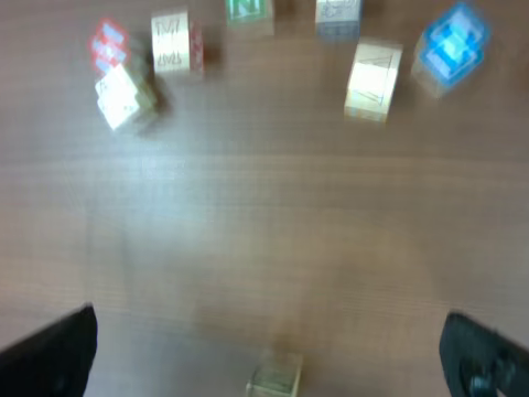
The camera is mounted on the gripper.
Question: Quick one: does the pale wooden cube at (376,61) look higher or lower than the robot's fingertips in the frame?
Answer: Higher

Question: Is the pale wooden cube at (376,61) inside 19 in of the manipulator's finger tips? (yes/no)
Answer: Yes

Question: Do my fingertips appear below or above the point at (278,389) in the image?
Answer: Above

